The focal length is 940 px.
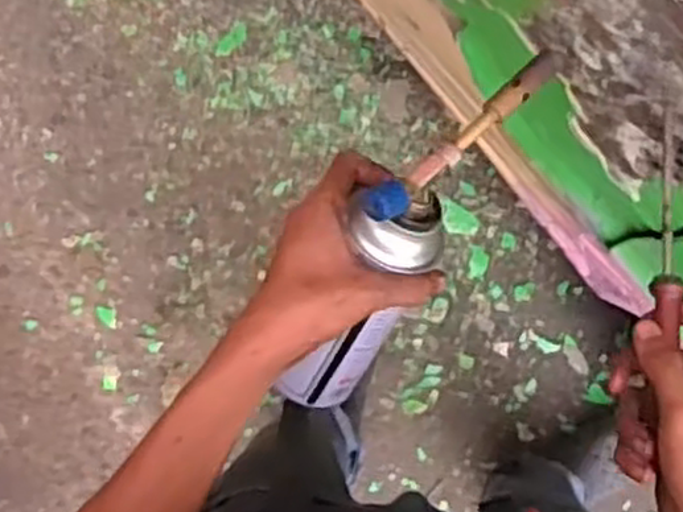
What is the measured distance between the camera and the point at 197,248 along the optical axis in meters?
1.39

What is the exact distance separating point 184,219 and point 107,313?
0.18 metres

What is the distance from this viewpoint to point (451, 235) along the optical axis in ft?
4.57

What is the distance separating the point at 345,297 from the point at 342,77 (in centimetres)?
90.7

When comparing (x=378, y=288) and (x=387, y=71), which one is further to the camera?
(x=387, y=71)

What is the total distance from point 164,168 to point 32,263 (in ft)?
0.81

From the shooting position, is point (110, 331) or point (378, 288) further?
point (110, 331)

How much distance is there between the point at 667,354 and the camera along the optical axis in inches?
19.70

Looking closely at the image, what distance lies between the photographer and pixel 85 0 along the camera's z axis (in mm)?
1375

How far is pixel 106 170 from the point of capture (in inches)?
54.49

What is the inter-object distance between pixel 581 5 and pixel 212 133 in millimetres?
870

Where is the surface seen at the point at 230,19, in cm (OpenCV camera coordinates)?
(-16.4, -35.1, 138.0)

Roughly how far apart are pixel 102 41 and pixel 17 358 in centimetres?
48.7

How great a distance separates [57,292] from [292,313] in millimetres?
957

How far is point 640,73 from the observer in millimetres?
591

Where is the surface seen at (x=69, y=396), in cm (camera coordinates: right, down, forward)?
(-40.3, 20.8, 137.8)

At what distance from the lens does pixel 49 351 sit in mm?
1388

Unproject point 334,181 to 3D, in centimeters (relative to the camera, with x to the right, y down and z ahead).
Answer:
(-0.4, -4.5, 56.1)

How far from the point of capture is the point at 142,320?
1.40 m

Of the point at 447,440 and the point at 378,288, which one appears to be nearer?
the point at 378,288

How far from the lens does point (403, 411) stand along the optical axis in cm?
140.5
